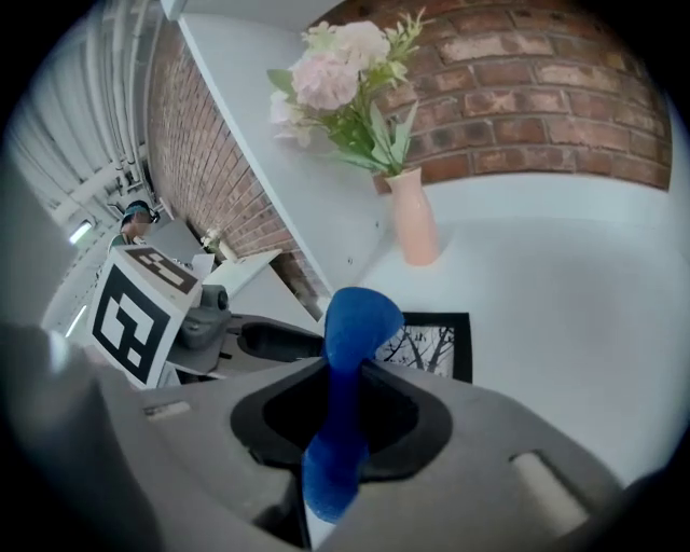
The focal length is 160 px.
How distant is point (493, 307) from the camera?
130mm

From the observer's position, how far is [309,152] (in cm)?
18.3

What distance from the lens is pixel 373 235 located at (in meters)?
0.315

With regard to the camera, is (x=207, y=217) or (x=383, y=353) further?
(x=207, y=217)

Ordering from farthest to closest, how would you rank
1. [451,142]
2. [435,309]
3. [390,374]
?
[451,142] > [435,309] > [390,374]

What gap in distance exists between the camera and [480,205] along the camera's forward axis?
9.21 inches

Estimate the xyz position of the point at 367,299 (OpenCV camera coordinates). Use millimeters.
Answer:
(16, 18, 123)

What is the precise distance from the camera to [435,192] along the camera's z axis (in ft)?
0.877

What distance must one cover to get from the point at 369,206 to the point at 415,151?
6.77 inches

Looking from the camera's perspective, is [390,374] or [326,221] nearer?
[390,374]

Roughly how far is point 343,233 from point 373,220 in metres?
0.105

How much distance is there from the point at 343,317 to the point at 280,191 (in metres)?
0.148

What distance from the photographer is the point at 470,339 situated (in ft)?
0.371

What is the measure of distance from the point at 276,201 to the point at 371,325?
15.7 cm

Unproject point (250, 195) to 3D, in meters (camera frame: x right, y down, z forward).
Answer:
(-0.437, -0.367, 0.640)

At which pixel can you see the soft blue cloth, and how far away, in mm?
(348,323), 110 mm

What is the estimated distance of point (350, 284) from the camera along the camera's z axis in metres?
0.258

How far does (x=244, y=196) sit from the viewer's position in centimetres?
66.4
